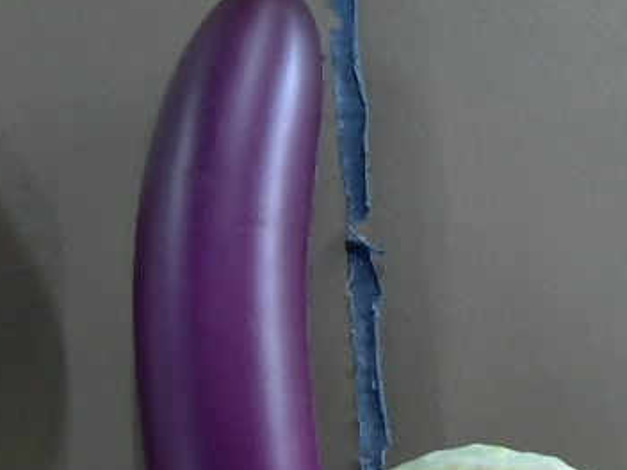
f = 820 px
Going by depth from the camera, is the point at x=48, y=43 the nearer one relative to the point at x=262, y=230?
no
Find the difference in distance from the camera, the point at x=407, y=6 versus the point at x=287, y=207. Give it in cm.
4.2
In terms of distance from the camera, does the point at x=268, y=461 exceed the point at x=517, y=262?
no
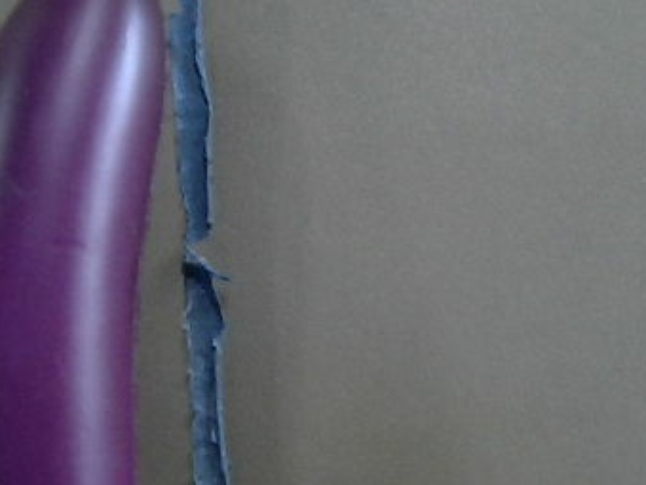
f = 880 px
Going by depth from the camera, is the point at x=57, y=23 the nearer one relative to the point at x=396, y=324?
yes
